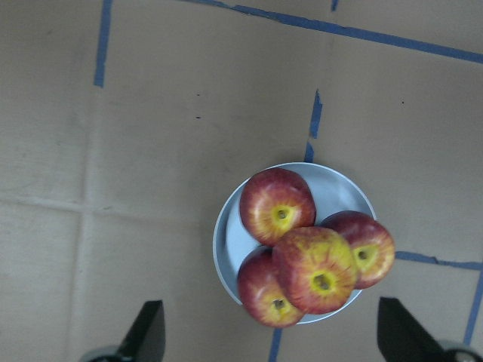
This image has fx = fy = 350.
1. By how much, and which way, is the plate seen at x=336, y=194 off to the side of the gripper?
Roughly 0.091 m to the right.
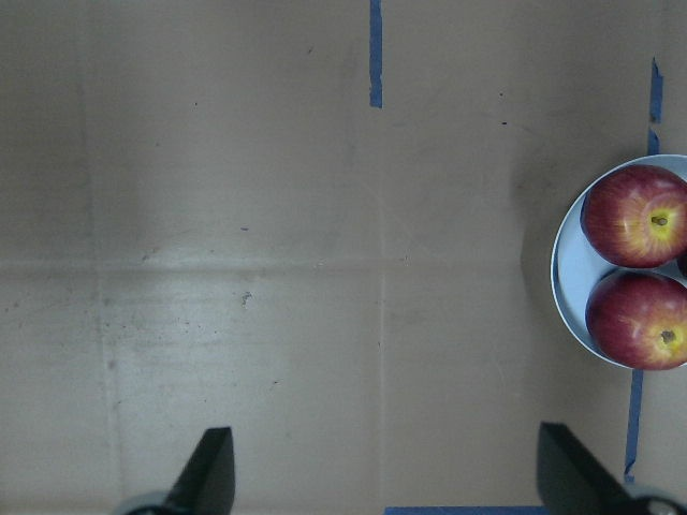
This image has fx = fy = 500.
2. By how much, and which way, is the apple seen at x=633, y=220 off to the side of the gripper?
Roughly 0.196 m to the right.
